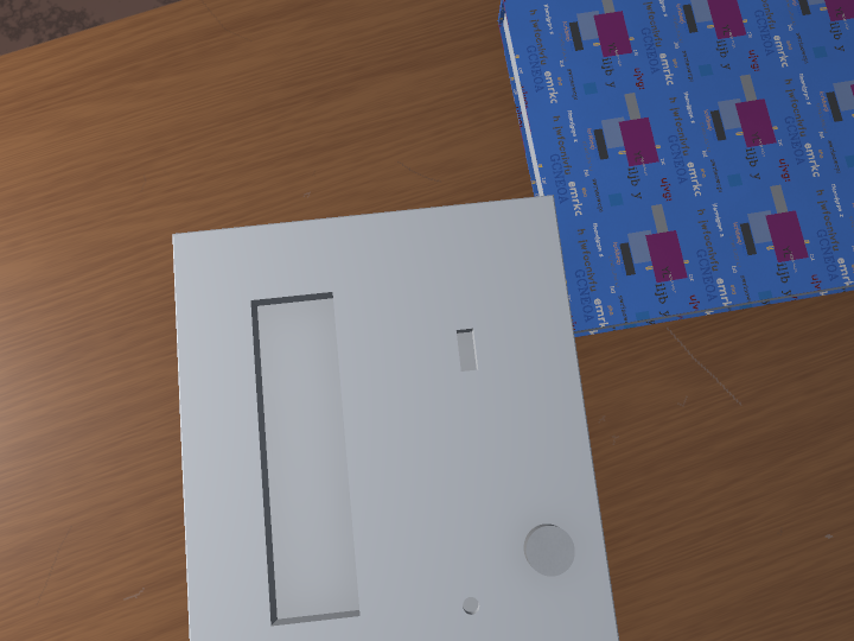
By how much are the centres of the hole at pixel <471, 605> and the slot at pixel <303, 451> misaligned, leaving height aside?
3.0 inches
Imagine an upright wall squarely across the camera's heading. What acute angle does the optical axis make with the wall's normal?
79 deg
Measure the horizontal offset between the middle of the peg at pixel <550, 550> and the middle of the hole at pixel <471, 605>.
1.2 inches
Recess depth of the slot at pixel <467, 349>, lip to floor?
0.3 inches
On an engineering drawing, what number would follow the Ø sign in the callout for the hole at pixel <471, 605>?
0.2 inches
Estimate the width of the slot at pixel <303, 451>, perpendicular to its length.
1.2 inches
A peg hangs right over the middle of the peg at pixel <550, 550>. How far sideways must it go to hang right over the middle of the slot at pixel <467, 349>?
2.8 inches
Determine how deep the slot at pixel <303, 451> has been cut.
0.4 inches
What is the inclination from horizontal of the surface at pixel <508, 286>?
0 deg
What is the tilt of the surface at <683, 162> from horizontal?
0 deg
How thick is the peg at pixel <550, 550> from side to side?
0.6 inches
